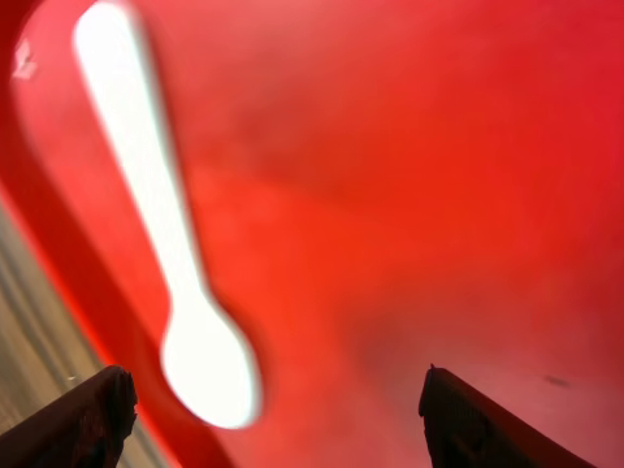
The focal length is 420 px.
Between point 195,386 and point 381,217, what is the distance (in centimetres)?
9.8

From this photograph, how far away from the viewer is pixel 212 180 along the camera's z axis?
0.15 m

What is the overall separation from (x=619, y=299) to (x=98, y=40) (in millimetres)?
197

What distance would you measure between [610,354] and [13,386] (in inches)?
9.13

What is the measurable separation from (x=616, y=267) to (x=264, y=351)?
12.3 cm

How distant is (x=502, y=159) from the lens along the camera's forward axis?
0.14 m

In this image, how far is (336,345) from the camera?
15.7 cm

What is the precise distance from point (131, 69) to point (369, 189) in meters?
0.09

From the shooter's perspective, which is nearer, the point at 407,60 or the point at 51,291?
the point at 407,60

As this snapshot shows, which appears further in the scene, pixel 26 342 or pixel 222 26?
pixel 26 342

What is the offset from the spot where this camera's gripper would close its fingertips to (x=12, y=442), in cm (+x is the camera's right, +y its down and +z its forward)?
(-3.4, -0.5, -3.8)

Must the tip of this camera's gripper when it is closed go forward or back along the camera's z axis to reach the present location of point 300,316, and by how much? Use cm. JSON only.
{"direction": "forward", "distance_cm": 6.1}

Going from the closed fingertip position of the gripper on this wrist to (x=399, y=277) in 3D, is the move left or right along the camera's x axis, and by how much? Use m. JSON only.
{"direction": "right", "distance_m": 0.039}

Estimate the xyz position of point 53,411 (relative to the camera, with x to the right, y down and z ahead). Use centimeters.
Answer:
(-4.2, 2.9, 6.6)

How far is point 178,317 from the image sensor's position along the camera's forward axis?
0.16 metres

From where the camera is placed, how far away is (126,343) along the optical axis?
0.16 meters

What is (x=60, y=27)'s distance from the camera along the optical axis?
14.0 centimetres

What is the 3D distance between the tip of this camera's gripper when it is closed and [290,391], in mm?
72

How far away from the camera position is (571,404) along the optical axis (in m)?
0.16

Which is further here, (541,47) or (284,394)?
(284,394)

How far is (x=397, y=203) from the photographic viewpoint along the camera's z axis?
0.14 m

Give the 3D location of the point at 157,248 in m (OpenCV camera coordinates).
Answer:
(-0.058, 0.006, 0.154)

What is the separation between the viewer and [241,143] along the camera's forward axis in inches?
5.68

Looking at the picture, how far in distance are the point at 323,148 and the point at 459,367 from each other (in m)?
0.09

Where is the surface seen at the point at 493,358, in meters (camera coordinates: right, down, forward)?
(0.064, 0.044, 0.154)
